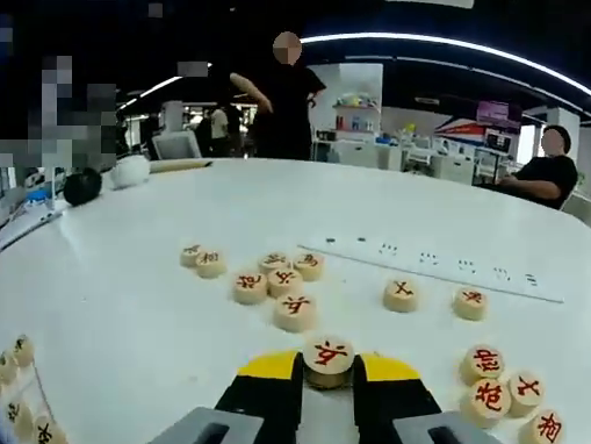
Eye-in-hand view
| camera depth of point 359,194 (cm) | 44.2 |
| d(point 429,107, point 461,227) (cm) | 498.0 |
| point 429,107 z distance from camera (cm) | 400.3 |
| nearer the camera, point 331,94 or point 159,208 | point 159,208 |
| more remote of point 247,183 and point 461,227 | point 247,183 |
